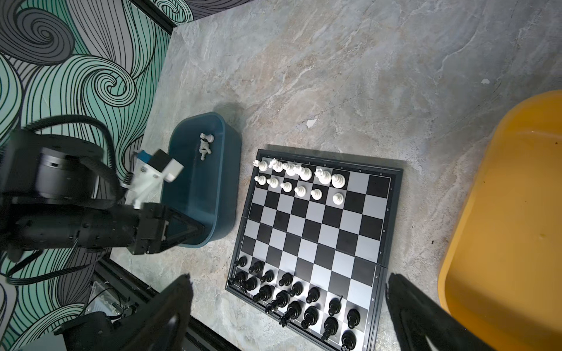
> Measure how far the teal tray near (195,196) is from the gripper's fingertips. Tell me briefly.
42.9 cm, roughly.
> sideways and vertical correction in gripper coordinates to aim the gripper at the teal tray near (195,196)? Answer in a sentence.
It's 21.7 cm left and 16.8 cm down in the gripper's frame.
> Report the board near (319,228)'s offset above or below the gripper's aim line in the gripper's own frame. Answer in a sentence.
The up/down move of the end effector in its own frame that lines it up with the board near (319,228) is 12.1 cm down.
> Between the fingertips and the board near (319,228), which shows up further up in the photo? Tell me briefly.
In the photo, the board near (319,228) appears further up.
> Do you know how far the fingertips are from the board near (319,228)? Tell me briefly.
Around 21.6 cm to the board.
